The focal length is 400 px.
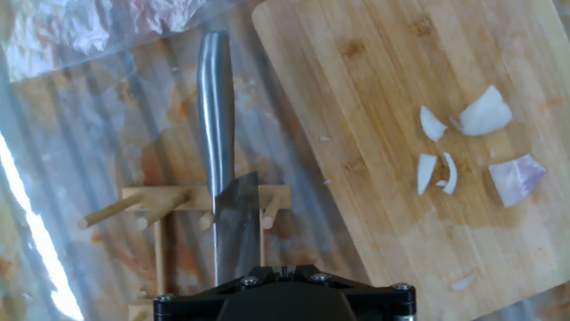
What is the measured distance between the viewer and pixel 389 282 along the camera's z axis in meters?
0.372

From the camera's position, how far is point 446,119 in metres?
0.355

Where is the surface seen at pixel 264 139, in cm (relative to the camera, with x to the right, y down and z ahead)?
(-1.9, -2.0, 38.5)

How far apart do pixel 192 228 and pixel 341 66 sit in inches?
8.20

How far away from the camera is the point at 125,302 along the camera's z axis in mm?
408

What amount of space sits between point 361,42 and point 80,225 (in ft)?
0.882

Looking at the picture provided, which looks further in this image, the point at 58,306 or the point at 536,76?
the point at 58,306

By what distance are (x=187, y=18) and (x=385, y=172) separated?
0.228 m

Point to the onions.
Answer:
[485,114]

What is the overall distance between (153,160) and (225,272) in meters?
0.145

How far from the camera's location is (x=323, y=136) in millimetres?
364

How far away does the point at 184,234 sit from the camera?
39.8cm

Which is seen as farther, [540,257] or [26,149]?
[26,149]

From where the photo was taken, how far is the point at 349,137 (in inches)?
14.26

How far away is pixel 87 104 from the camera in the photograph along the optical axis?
39.3 centimetres

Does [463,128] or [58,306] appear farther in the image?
[58,306]

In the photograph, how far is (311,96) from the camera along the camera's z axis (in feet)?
1.187

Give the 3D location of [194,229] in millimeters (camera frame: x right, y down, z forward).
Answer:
(-89, 67, 397)

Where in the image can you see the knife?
(216, 134)
